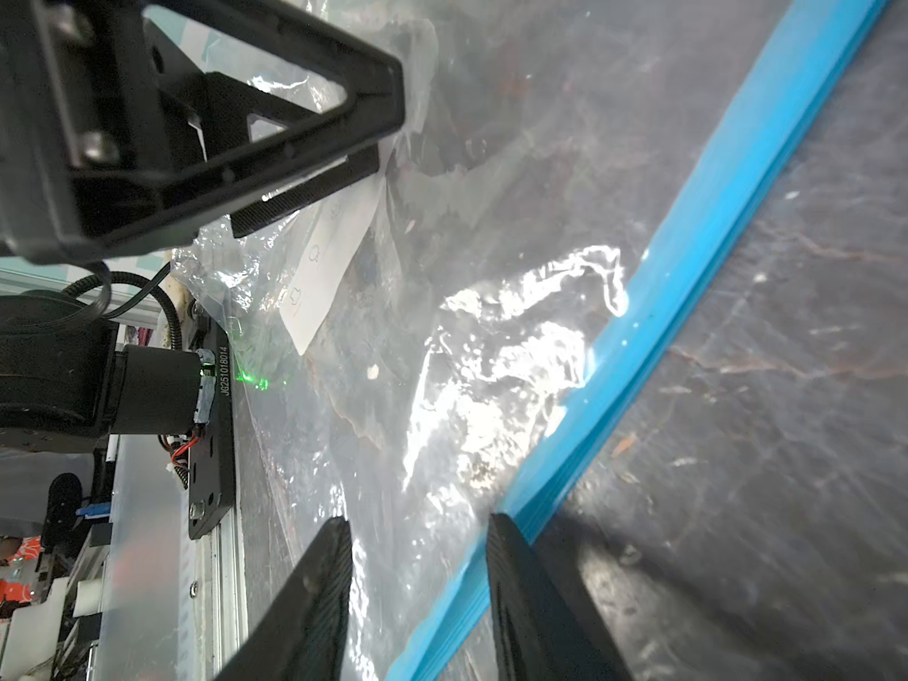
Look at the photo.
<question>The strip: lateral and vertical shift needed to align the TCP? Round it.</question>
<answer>8 cm right / 10 cm up</answer>
